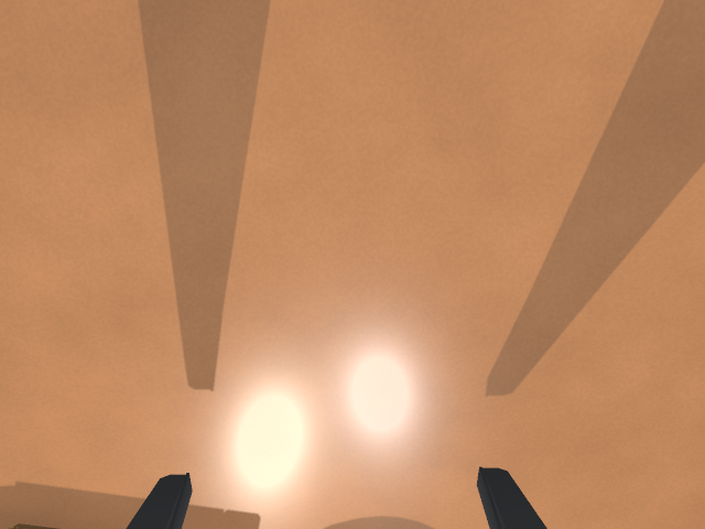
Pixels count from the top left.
Q1. Distance of pixel 420,384 from the lens (centimetres)? No need to be exact. Use a full sentence.
A1. The scene depth at pixel 420,384 is 14 cm.

Q2. How far into the scene is pixel 327,336, counting from the camera (centimetres)? No need to be exact. Use a full sentence.
A2. The photo places pixel 327,336 at a depth of 13 cm.

Q3. Where along the depth axis is pixel 19,263, counting from the camera (centimetres)? No need to be exact. Use a full sentence.
A3. The estimated depth of pixel 19,263 from the camera is 12 cm.

Q4. I'd like the distance from the camera to pixel 165,193. I need it in centimetres. No need to be exact. Use a full sentence.
A4. From the viewpoint of this photo, pixel 165,193 is 12 cm away.

Q5. Is distance camera to pixel 184,164 smaller than 20 cm?
A5. yes

Q6. How far back from the lens is pixel 23,246 (centimetres)? No need to be exact. Use a full sentence.
A6. The photo places pixel 23,246 at a depth of 12 cm.

